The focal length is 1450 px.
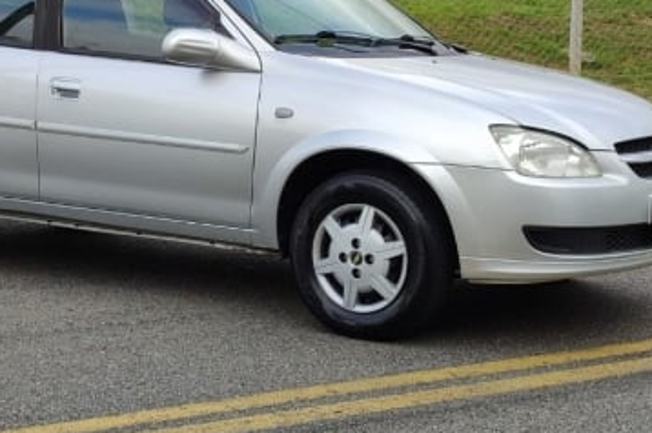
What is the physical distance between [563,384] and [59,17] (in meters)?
2.96

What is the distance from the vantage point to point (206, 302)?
6632 millimetres

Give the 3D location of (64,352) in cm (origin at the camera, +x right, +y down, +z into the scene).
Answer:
(-103, 54, 569)

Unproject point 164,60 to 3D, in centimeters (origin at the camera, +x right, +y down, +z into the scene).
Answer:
(-72, -69, 640)

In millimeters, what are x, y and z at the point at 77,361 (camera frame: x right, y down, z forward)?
(-959, 559, 5560)

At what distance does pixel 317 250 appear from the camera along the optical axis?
6.03m

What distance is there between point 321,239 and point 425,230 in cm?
50

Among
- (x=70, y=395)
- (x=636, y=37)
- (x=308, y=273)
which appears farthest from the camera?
(x=636, y=37)

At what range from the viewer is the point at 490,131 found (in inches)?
224

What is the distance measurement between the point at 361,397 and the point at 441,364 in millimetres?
566

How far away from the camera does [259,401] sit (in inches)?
200

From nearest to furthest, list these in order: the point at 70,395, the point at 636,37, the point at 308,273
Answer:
the point at 70,395 < the point at 308,273 < the point at 636,37

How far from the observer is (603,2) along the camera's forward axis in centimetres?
1879

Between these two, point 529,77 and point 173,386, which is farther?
point 529,77

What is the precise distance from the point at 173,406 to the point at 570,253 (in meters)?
1.74

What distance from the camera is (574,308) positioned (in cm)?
663

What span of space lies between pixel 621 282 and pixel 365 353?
192 centimetres

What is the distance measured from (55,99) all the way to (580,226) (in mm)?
2471

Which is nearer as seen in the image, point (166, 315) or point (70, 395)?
point (70, 395)

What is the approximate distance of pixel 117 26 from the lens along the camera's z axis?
6.61 m

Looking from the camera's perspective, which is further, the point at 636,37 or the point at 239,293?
the point at 636,37

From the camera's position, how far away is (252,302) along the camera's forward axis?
6664 mm

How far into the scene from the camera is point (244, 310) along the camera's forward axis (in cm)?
650
